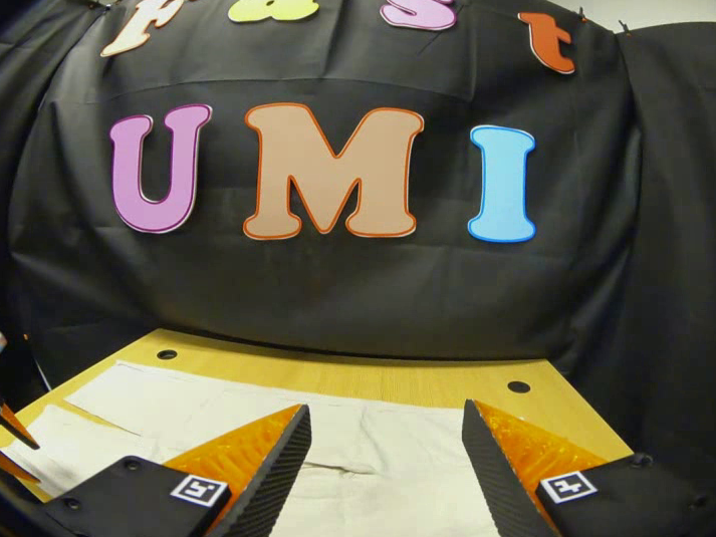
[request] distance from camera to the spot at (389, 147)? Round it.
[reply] Approx. 57 centimetres.
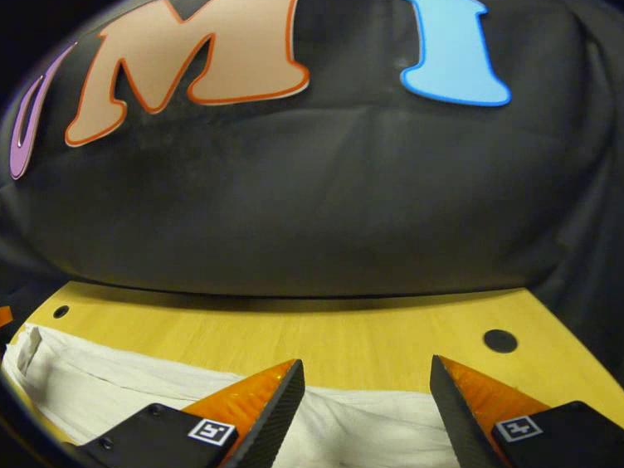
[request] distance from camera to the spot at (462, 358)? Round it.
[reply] Approx. 25 centimetres.
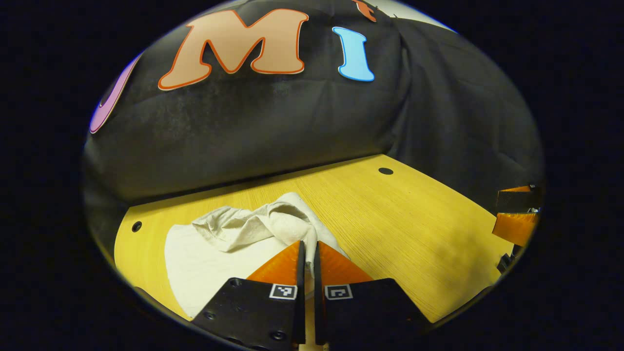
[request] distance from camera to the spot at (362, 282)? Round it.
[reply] Approx. 6 centimetres.
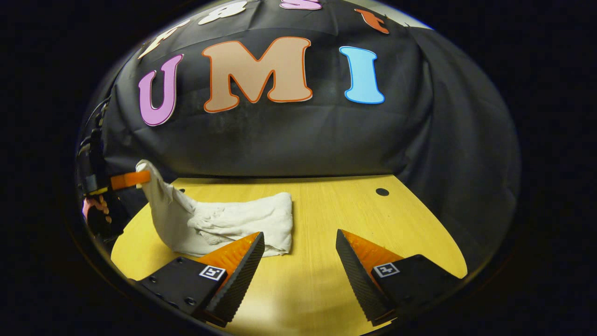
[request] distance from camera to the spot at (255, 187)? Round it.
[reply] Approx. 59 centimetres.
